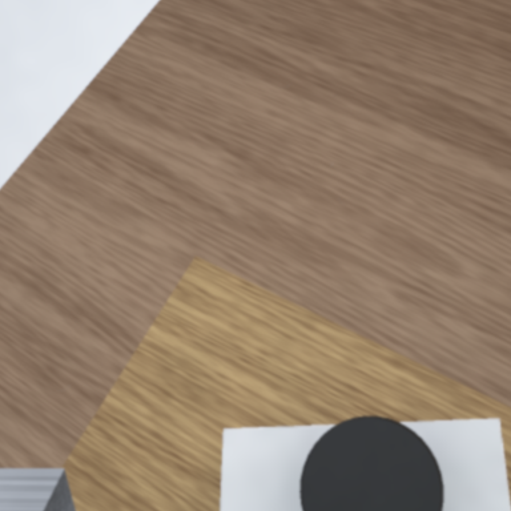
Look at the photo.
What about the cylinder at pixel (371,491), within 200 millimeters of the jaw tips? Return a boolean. True
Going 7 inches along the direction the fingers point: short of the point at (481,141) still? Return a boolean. True
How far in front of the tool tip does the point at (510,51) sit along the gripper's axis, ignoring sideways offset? Roughly 35.1 centimeters.
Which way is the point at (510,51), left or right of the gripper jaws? Right.
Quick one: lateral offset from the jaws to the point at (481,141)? Right by 10.9 centimeters.
